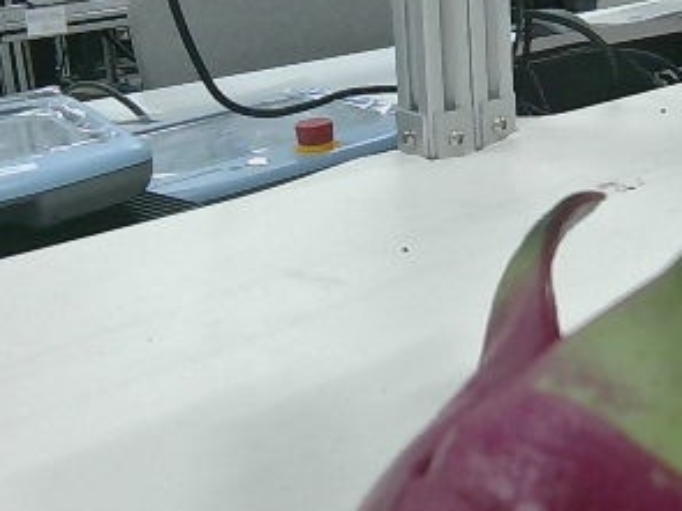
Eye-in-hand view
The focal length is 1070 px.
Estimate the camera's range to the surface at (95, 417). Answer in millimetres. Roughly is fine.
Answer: 343
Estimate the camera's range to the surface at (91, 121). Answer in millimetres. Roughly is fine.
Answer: 650
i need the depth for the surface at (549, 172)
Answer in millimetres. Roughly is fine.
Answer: 541
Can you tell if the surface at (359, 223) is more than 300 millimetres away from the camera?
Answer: yes
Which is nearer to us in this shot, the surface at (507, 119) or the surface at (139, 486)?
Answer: surface at (139, 486)
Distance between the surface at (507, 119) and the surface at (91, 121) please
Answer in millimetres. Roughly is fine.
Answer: 250
